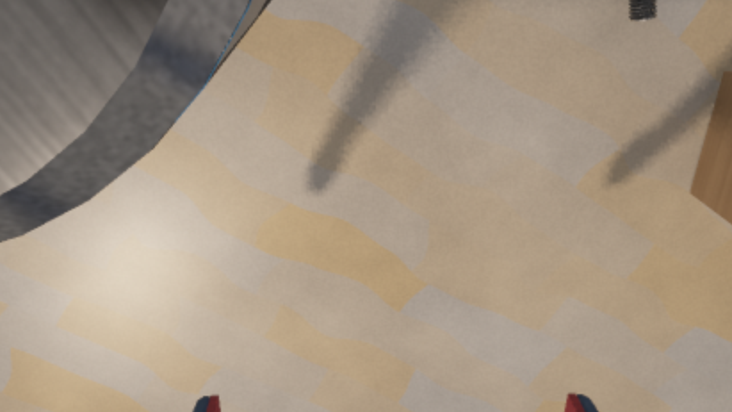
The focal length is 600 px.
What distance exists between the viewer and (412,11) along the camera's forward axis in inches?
5.62

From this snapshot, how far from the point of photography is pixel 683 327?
7.37 inches

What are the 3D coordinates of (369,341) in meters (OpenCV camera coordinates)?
(0.001, 0.041, 0.184)

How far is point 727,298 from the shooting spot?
0.18m

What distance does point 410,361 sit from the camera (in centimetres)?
18.8

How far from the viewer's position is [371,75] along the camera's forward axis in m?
0.15

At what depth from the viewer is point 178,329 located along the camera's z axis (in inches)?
7.01

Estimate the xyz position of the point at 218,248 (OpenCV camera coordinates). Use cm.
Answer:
(-4.2, 1.2, 16.7)

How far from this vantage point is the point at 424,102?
15.3cm

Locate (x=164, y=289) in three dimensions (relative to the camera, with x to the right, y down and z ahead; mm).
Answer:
(-59, 24, 172)

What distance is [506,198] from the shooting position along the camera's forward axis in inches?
6.51

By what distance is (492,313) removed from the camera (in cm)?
18.1
